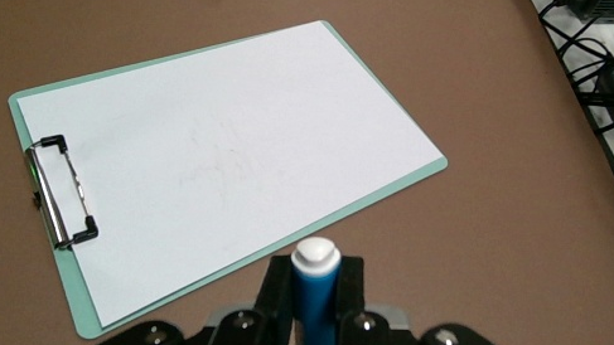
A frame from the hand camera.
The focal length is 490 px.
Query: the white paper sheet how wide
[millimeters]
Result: roughly 278 millimeters
